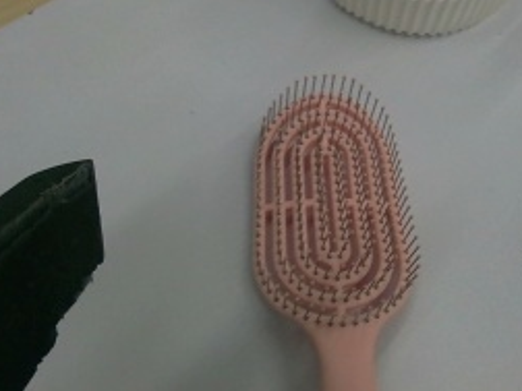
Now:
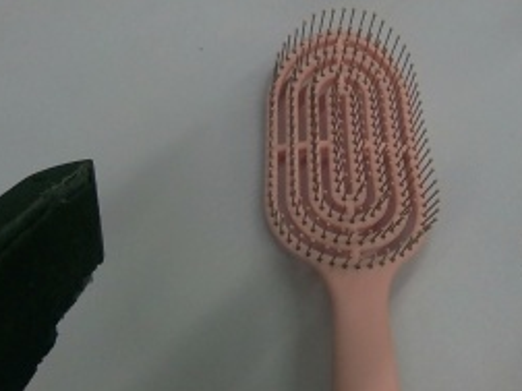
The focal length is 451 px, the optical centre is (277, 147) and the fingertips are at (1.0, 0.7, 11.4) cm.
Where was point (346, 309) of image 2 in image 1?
[333, 367]
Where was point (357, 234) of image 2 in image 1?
[341, 292]
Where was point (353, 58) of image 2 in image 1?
[335, 120]
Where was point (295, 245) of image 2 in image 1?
[282, 303]
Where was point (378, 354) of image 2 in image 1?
out of view
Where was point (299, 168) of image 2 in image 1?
[285, 227]
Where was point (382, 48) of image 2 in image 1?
[362, 110]
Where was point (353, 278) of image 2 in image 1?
[339, 335]
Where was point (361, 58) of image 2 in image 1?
[343, 120]
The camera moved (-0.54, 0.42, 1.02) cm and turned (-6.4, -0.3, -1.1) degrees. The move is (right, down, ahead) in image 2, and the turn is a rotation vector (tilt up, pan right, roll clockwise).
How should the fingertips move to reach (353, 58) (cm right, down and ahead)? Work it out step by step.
In image 1: (335, 120)
Lens distortion: small
With the camera's turn undone = (335, 120) rotated by (6.4, 0.3, 1.1) degrees = (339, 70)
Shift in x = 339 − 353 = -14 px
Pixels from centre = 339 − 277 = 62 px
Depth = (focal length × move right − pixels from centre × move ahead) ÷ shift = (451 × (-0.54) − 62 × 1.02) ÷ (-14) = (-243.54 − 63.24) ÷ (-14) = -306.78 ÷ (-14) = 21.9 cm
Right of the camera = (x − centre x) × depth ÷ focal length = (353 − 277) × 21.9 ÷ 451 = 3.7 cm
Down from the camera = (y − centre y) × depth ÷ focal length = (58 − 147) × 21.9 ÷ 451 = -4.3 cm
From the fingertips = (right, down, depth) − fingertips = (3.7, -4.3, 21.9) − (1.0, 0.7, 11.4) = (2.7, -5.0, 10.5) cm
Between the fingers? no
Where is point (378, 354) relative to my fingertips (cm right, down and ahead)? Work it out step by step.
In image 1: out of view, so can't triangulate
Depth by eye ≈ 15.6 cm
Right of the camera = (x − centre x) × depth ÷ focal length = (378 − 277) × 15.6 ÷ 451 = 3.5 cm
Down from the camera = (y − centre y) × depth ÷ focal length = (354 − 147) × 15.6 ÷ 451 = 7.2 cm
From the fingertips = (right, down, depth) − fingertips = (3.5, 7.2, 15.6) − (1.0, 0.7, 11.4) = (2.5, 6.5, 4.2) cm
Between the fingers? no
